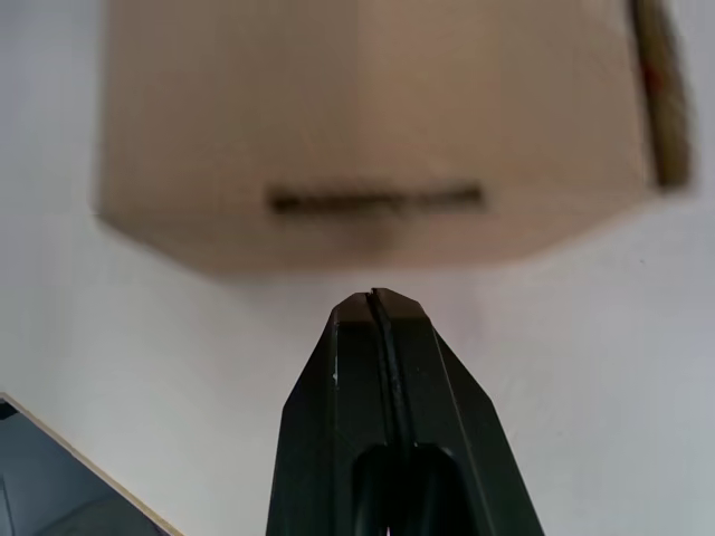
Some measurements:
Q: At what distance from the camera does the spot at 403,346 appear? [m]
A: about 0.07 meters
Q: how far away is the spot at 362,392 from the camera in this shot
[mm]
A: about 62 millimeters
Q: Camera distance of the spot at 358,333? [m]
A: about 0.07 meters
